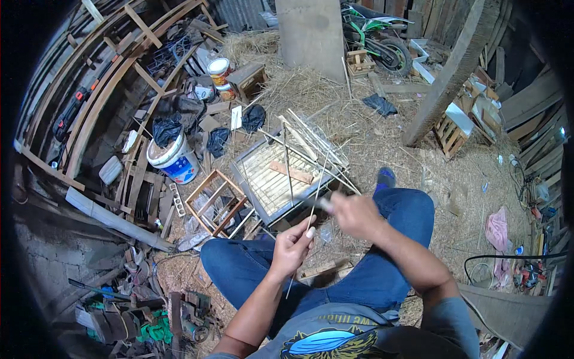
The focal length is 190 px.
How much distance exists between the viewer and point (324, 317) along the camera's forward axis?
1.100 feet

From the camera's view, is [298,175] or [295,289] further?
[298,175]

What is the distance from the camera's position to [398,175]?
0.948 m

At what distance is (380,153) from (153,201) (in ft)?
5.312

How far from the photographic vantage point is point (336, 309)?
1.268ft

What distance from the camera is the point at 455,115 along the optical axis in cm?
70.9

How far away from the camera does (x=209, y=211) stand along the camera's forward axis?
3.469ft

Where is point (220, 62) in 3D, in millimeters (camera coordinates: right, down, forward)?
(-581, -965, 1141)

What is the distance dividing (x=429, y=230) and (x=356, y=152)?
29.76 inches

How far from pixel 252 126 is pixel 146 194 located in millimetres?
982

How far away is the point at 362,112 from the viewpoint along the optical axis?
115.0 centimetres

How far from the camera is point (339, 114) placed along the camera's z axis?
1169 mm

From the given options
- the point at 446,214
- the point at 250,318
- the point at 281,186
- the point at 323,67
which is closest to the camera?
the point at 250,318

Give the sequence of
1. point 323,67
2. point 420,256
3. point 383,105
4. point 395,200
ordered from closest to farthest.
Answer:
point 420,256, point 395,200, point 383,105, point 323,67

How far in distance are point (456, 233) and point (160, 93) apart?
2.198 meters

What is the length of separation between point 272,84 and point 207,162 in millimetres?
768

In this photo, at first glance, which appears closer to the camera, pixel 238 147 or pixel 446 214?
pixel 446 214

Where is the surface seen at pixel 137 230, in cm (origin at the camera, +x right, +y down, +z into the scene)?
(-98.6, 28.9, 82.1)

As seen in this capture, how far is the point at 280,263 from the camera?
1.152ft

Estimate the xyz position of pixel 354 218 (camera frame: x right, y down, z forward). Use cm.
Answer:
(12.4, 6.9, 36.0)

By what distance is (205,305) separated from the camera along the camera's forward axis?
78.3cm

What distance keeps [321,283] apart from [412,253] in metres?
0.424

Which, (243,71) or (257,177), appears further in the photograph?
(243,71)
